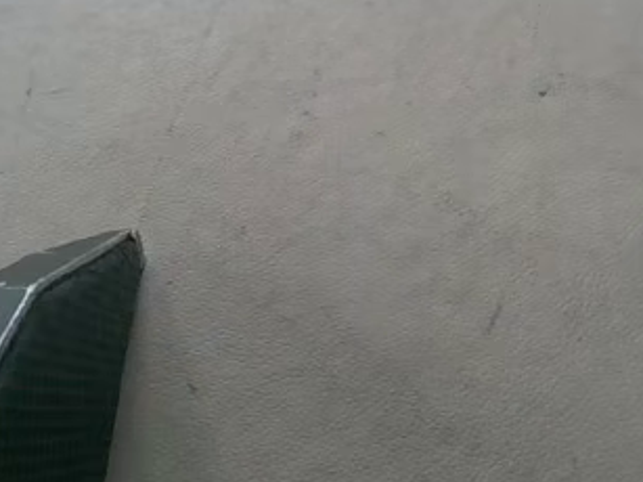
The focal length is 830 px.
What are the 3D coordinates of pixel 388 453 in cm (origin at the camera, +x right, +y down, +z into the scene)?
(0.8, 2.4, 9.6)

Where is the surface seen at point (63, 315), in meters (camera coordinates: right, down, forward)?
(-0.025, 0.007, 0.081)

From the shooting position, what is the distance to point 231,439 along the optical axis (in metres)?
0.098

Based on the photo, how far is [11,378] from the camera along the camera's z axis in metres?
0.070

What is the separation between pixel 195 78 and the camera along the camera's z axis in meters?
0.118

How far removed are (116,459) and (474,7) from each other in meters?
0.081

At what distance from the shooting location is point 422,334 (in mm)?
103

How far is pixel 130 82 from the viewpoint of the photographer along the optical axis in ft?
0.388

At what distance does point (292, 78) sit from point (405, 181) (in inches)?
0.93

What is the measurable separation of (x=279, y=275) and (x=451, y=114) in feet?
0.108

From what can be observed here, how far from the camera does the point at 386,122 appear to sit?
0.113 m

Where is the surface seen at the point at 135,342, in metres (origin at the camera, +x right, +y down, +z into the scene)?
(-0.023, 0.012, 0.102)

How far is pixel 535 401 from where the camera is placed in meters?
0.099

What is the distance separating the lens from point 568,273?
0.100 m

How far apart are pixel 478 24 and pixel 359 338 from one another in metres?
0.052

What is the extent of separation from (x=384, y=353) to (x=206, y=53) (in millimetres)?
51

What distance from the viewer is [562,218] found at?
0.104 metres
